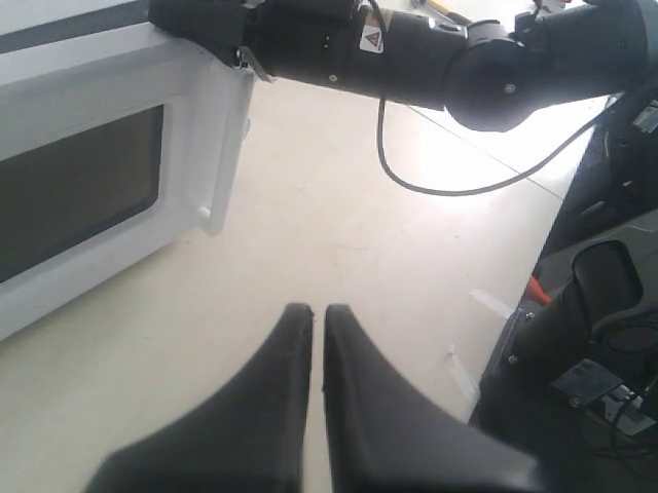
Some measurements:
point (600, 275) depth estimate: 467 mm
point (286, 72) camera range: 384 mm
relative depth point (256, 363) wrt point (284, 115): -707 mm
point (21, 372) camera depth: 433 mm
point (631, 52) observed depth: 307 mm
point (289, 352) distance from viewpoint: 88 mm
